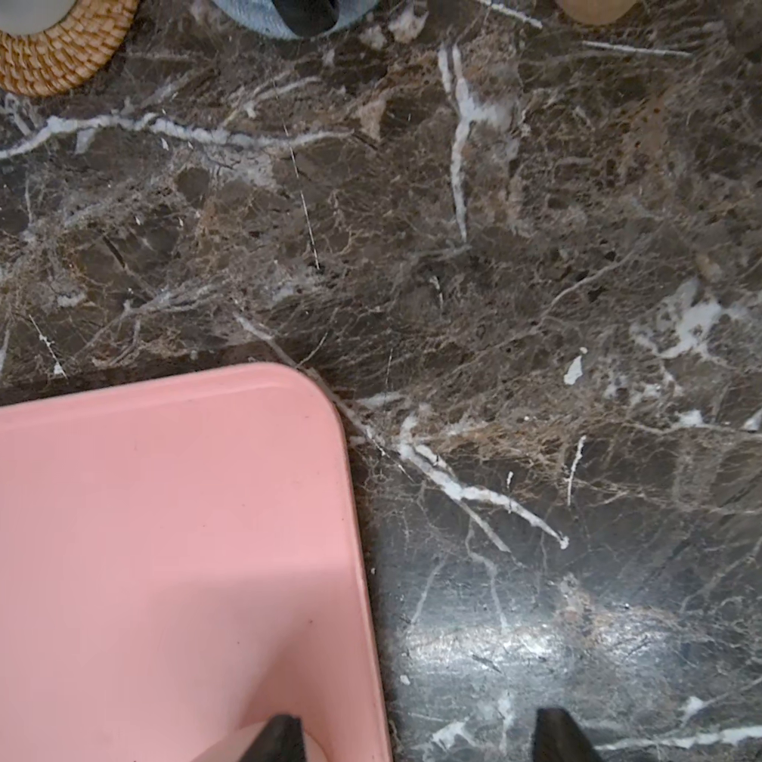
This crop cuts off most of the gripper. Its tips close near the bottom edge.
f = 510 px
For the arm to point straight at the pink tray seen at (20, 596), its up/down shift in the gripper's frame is 94 mm down.
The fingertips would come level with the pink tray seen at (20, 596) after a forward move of 144 mm.
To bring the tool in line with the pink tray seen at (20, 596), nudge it left.
